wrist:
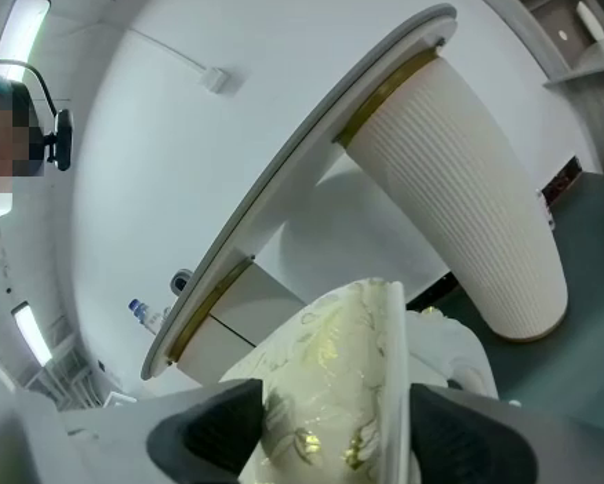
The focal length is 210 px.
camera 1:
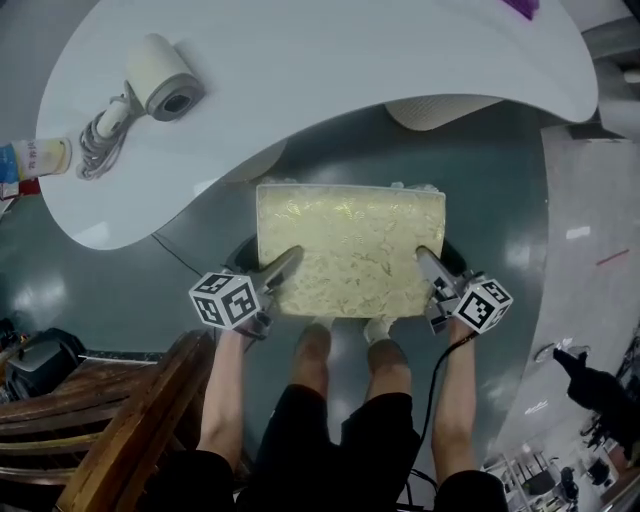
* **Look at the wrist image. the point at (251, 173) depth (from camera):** 849 millimeters.
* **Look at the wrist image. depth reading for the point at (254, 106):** 680 millimeters.
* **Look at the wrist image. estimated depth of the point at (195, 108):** 810 millimeters.
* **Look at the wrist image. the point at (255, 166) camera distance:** 821 millimeters.
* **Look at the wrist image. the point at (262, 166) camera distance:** 802 millimeters.
